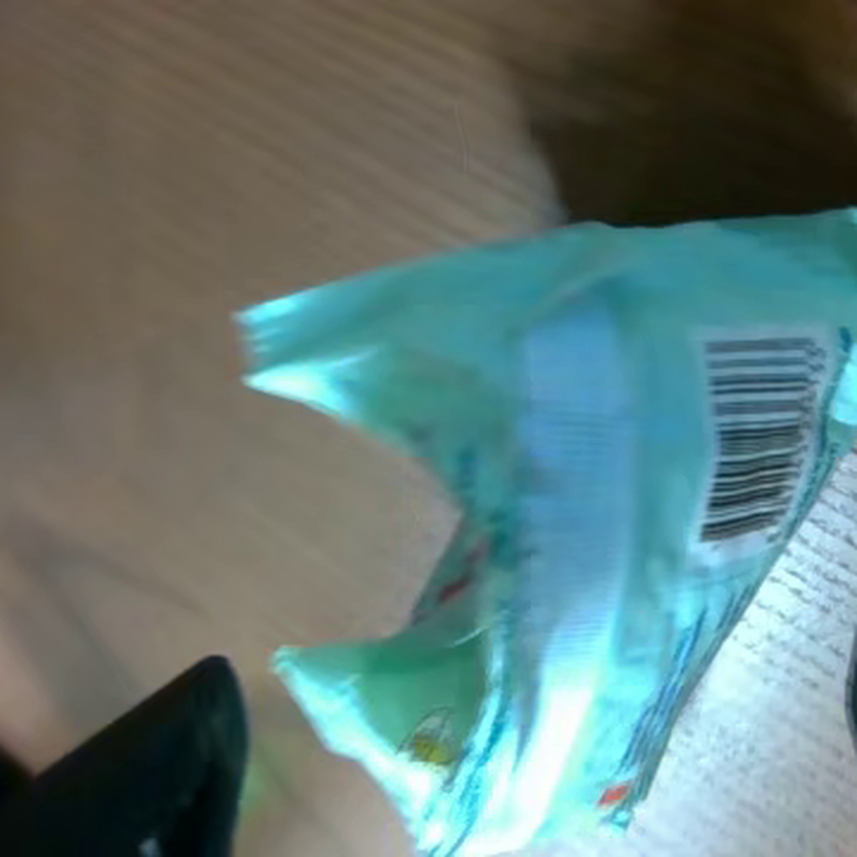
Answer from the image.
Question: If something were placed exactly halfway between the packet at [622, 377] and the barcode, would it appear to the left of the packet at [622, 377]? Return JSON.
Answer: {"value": "no"}

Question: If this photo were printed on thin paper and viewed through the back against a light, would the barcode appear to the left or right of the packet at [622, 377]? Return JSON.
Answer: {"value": "left"}

